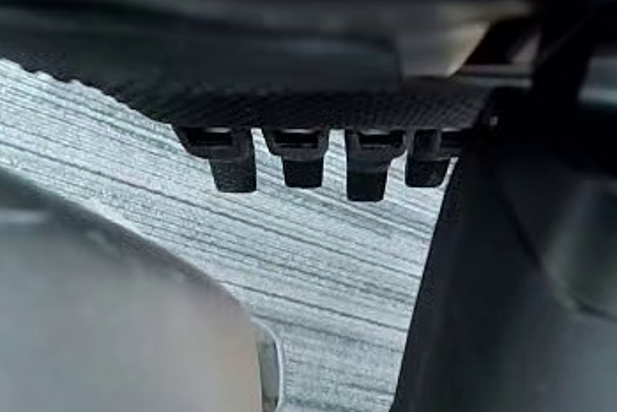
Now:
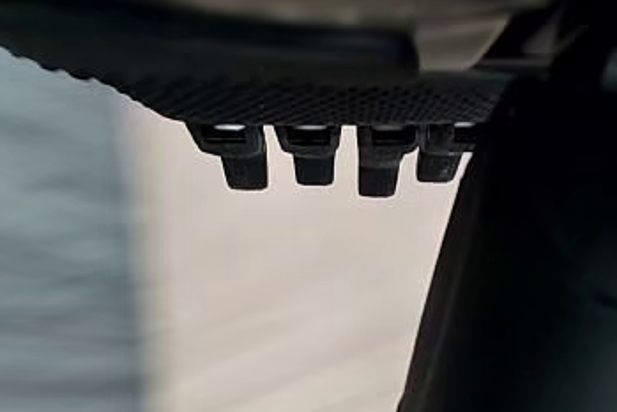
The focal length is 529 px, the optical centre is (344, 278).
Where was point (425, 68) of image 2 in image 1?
on the gripper
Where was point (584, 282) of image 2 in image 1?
on the gripper
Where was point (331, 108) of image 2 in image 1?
on the gripper
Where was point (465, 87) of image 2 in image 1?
on the gripper
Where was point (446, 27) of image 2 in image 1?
on the gripper
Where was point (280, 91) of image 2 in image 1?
on the gripper
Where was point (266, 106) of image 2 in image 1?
on the gripper
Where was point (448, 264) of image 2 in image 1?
on the gripper
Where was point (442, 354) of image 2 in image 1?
on the gripper
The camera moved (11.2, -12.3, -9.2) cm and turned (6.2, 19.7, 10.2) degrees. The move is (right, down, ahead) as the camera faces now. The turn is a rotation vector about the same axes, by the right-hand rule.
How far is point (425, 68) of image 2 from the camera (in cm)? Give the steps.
Same point in image 1: it moves with the camera, so can't triangulate
Depth by eye ≈ 5.9 cm
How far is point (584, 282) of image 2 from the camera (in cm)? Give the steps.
Same point in image 1: it moves with the camera, so can't triangulate
Depth by eye ≈ 5.1 cm
